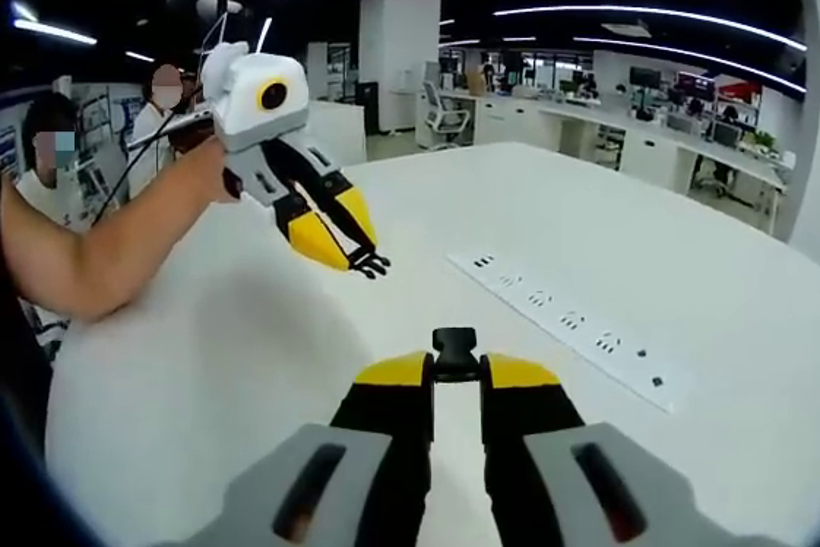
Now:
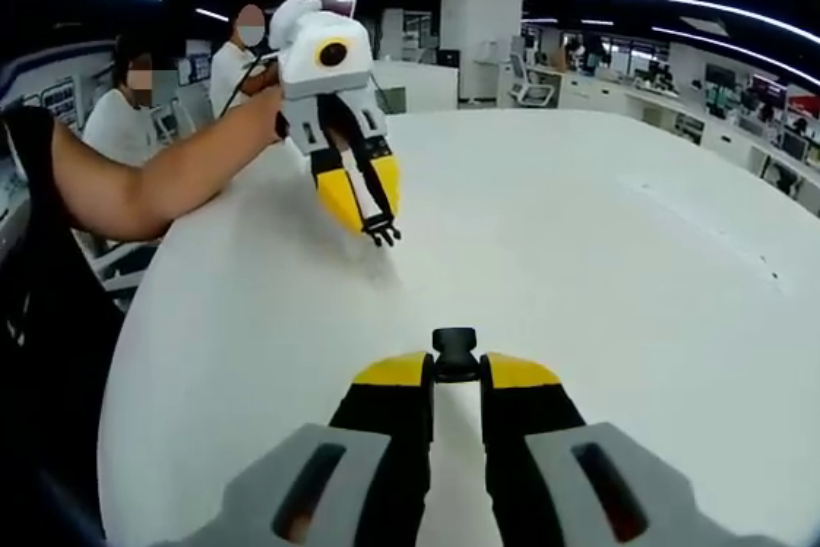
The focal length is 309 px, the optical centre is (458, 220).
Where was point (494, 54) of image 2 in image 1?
[410, 83]
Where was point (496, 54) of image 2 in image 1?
[411, 83]
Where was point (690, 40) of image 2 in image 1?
[613, 45]
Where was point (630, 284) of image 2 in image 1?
hidden
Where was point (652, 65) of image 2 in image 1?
[576, 75]
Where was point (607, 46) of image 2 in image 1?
[531, 60]
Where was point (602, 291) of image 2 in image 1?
hidden
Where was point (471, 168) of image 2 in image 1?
[278, 269]
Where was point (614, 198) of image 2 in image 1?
[424, 295]
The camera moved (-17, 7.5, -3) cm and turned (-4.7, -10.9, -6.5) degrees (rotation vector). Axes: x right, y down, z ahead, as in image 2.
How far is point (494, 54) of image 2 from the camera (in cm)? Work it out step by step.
In image 1: (410, 83)
Lens distortion: too large to triangulate
Depth by eye ≈ 401.1 cm
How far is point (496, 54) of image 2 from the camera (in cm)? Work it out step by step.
In image 1: (411, 83)
Lens distortion: too large to triangulate
Depth by eye ≈ 400.3 cm
